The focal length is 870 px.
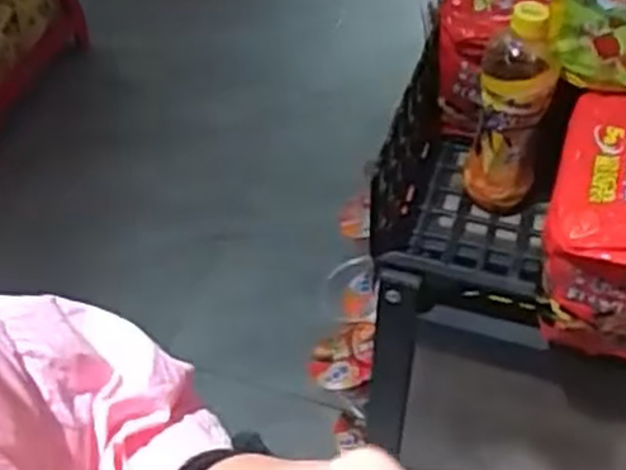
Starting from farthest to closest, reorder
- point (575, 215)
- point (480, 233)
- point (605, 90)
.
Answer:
point (480, 233)
point (605, 90)
point (575, 215)

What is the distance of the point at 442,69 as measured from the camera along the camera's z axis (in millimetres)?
836

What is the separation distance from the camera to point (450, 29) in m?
0.81

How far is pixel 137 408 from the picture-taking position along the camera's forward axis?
352mm

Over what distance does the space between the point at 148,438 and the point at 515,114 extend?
492mm

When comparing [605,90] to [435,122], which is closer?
[605,90]

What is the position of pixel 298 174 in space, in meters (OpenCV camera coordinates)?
(-0.032, -0.142, 2.019)

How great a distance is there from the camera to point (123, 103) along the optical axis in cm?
208.1

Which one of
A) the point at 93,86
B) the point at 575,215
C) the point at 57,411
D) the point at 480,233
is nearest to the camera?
the point at 57,411

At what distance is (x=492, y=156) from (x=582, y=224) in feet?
0.47

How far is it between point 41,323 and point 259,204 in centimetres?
167.3

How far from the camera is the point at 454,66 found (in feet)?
2.72

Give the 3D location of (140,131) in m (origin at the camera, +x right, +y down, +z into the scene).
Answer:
(-0.400, -0.245, 2.068)

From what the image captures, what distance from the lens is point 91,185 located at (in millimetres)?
2005

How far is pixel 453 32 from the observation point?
81.7 cm

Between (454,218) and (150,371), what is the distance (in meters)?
0.52

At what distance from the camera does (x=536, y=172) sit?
815mm

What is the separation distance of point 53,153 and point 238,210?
1.385ft

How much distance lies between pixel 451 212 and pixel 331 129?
124.5 cm

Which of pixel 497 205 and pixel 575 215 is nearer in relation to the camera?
pixel 575 215

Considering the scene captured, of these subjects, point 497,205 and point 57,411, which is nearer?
point 57,411

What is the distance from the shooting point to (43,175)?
6.490 ft

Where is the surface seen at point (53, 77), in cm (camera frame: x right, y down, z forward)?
(-58.4, -36.0, 202.3)
